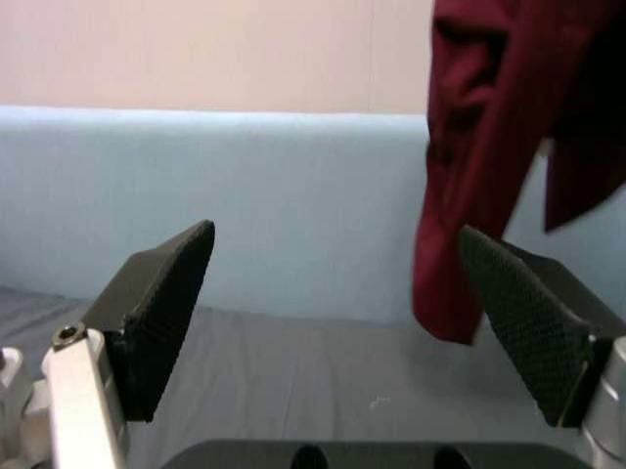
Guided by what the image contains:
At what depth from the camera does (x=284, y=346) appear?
24.02 inches

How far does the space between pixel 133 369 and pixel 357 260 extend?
70.1cm

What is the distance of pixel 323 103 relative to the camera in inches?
33.69

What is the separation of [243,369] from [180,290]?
18.61 inches

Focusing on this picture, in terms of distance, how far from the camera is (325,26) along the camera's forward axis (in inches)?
32.27

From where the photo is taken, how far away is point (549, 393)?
8.5cm

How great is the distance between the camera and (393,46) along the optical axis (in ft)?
2.671

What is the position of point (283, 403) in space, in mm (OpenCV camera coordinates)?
(-40, 189, 478)

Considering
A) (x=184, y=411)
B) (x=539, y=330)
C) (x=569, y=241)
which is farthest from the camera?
(x=569, y=241)

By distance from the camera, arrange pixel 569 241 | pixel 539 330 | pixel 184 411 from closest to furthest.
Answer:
pixel 539 330
pixel 184 411
pixel 569 241

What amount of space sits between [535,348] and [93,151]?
0.943 meters

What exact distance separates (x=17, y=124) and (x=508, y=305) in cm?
109.6

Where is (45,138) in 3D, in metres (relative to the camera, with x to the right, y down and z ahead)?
(-0.668, -0.186, 0.797)

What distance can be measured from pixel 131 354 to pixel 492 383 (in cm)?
59.8

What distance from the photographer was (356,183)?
2.432ft

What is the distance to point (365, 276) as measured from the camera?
30.07 inches

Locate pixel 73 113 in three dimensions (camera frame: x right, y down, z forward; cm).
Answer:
(-60.1, -23.4, 80.3)

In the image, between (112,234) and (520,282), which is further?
(112,234)

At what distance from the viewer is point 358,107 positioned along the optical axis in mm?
850

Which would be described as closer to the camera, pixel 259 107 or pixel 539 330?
pixel 539 330

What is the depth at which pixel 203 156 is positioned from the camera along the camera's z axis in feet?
2.515

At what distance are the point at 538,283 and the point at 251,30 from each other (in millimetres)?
882

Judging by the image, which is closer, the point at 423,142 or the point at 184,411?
the point at 184,411
